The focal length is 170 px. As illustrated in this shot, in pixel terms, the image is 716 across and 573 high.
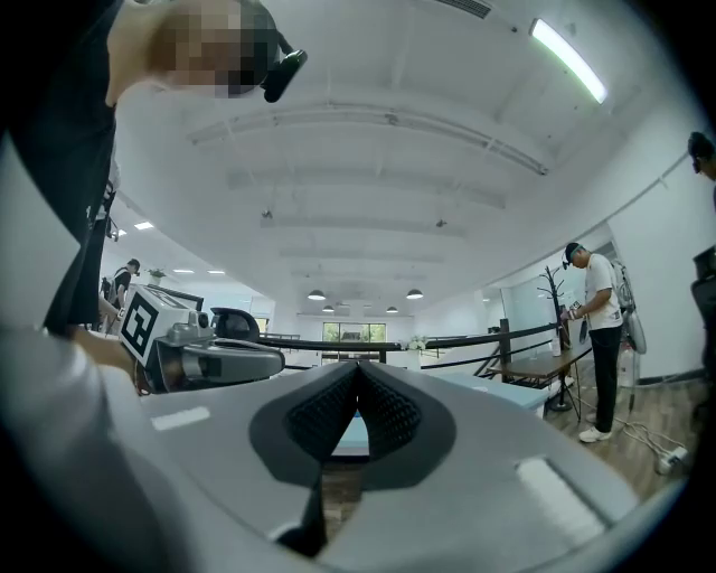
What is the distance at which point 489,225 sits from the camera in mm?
3244

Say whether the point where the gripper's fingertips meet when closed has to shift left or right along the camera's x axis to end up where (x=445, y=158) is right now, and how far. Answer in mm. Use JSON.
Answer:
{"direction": "right", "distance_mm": 1417}

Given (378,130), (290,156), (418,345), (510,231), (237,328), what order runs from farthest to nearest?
(510,231), (290,156), (378,130), (418,345), (237,328)

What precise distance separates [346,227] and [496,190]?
10.838 ft

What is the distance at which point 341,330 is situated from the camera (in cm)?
667.4

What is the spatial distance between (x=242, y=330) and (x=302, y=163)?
2783 millimetres

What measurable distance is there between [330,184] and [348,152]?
0.698m

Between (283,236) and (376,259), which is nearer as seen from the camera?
(283,236)

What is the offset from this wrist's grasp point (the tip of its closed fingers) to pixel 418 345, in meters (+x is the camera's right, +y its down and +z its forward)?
(0.390, 0.329, 0.878)

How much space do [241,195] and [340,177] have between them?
2042 millimetres

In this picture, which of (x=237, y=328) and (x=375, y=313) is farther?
(x=375, y=313)

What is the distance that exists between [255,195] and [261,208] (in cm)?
41.8

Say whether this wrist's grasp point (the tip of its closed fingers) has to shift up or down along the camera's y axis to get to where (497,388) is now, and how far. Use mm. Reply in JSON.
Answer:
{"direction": "down", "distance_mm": 537}

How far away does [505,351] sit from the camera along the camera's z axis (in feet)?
4.710

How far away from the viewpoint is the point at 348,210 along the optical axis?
3557 mm

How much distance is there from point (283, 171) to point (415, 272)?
5.070 metres

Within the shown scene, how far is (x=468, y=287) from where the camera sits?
13.384 ft

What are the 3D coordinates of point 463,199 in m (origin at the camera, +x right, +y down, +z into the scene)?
(2.065, -1.621, 2.789)

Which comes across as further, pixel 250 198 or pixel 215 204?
pixel 250 198

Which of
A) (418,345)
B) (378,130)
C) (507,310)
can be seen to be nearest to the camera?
(418,345)

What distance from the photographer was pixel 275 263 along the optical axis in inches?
209.75

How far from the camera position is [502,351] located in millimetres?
1450

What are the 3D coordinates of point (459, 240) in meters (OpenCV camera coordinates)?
(2.832, -1.203, 4.235)

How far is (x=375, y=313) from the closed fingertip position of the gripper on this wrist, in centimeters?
691.8

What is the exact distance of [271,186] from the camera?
108.15 inches

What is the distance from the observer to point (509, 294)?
413.7 cm

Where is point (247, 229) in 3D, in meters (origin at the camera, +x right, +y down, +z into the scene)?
(-2.630, -1.289, 3.600)
